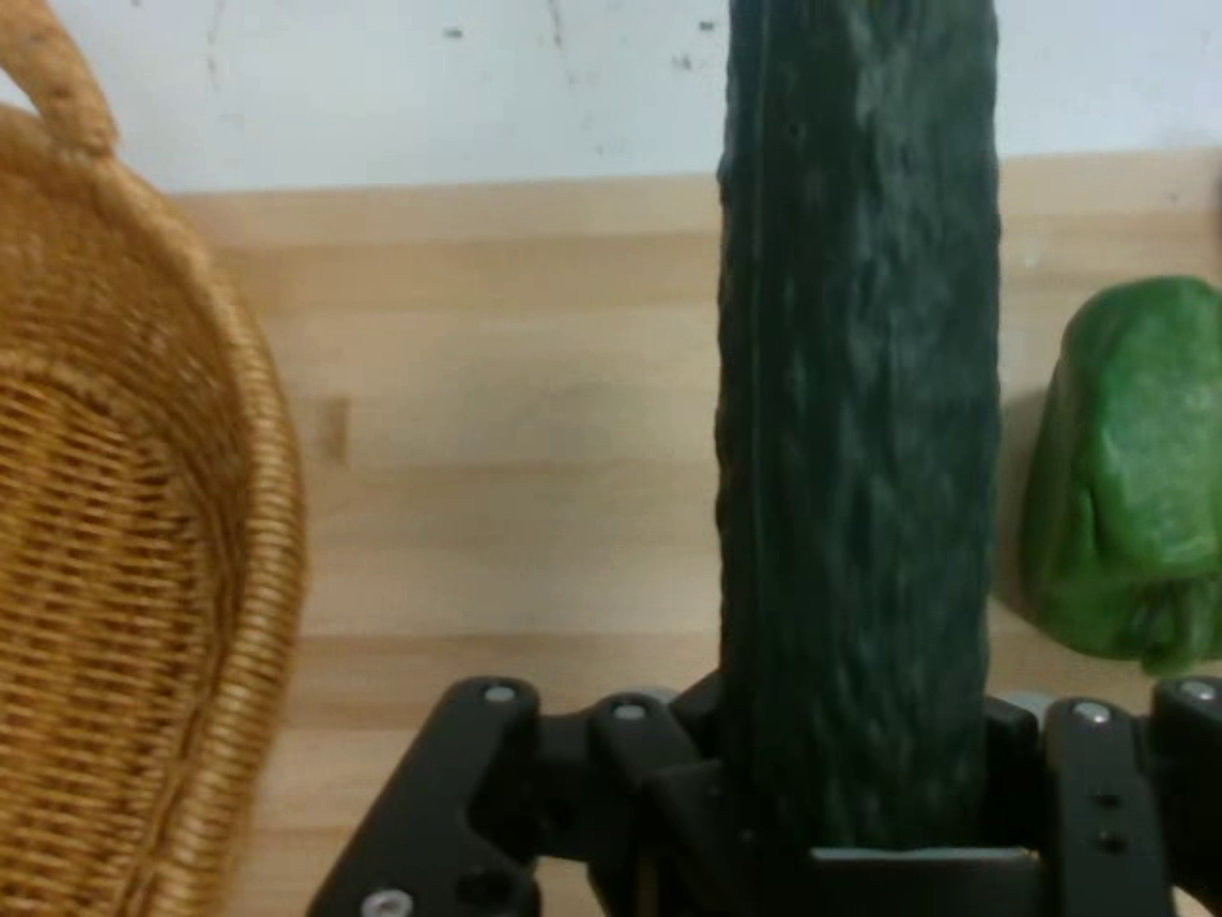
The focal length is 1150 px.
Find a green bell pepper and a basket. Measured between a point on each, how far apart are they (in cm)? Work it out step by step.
Green bell pepper: at (1129, 480), depth ≈ 24.1 cm
Basket: at (117, 572), depth ≈ 31.7 cm
Gap in the image plane ≈ 24.3 cm
Depth gap = 31.7 − 24.1 = 7.6 cm
Straight-line distance = √(gap in the image plane² + depth gap²) = √(24.3² + 7.6²) = 25.5 cm
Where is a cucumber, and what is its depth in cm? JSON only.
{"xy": [862, 421], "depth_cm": 11.6}
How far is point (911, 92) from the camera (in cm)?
11.5
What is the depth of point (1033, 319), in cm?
31.7
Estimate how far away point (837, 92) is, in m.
0.12
